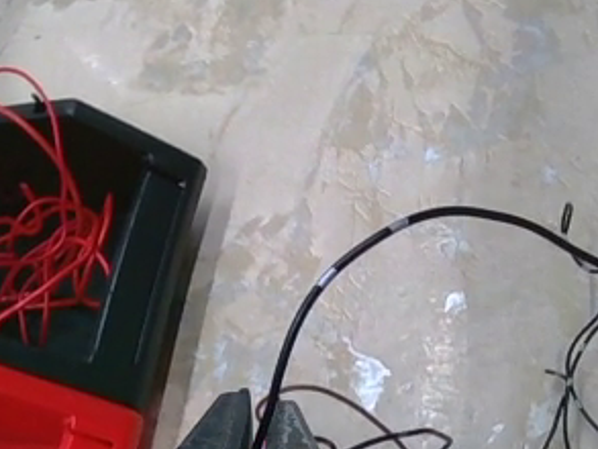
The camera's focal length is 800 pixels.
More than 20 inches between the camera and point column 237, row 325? No
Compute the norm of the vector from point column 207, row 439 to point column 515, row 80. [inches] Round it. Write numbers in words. Twelve inches
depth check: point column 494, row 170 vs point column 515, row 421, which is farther Point column 494, row 170
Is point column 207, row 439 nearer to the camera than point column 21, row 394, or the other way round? Point column 207, row 439
